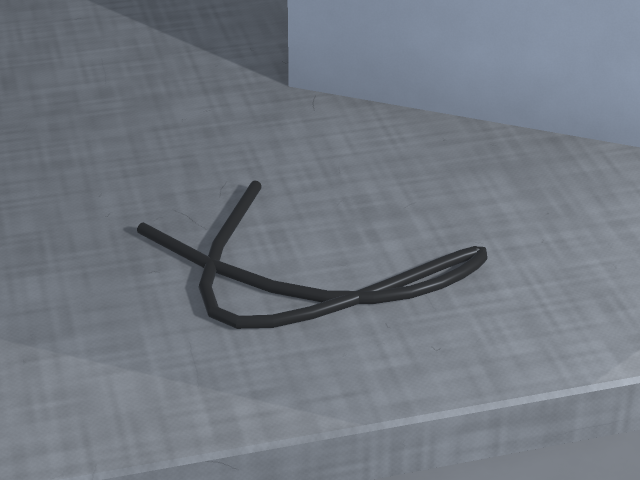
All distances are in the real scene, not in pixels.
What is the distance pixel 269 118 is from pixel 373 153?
64 mm

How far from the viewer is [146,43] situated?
0.847 m

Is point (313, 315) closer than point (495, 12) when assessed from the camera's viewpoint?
Yes

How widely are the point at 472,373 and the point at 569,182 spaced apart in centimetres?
15.7

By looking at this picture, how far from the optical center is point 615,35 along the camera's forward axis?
0.725 metres

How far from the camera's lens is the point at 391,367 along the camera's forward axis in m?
0.609

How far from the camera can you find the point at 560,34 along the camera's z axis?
28.91 inches

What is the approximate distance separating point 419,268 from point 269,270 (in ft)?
0.220

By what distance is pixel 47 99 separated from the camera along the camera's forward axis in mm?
794

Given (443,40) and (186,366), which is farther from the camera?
(443,40)

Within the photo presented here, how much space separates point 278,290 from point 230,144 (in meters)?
0.132

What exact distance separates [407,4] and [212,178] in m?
0.134

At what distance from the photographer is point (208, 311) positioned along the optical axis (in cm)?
63.3

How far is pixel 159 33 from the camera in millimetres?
858

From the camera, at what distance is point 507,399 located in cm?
59.3

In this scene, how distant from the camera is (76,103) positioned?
79.0 centimetres

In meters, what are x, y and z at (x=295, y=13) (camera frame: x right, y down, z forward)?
(-0.013, -0.119, 0.779)

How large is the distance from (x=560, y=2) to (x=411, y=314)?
0.188 m

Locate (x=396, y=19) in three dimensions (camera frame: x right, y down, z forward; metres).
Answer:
(0.039, -0.113, 0.761)

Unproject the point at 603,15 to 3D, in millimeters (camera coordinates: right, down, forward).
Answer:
(138, -109, 721)

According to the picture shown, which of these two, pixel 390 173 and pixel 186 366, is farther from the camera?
pixel 390 173
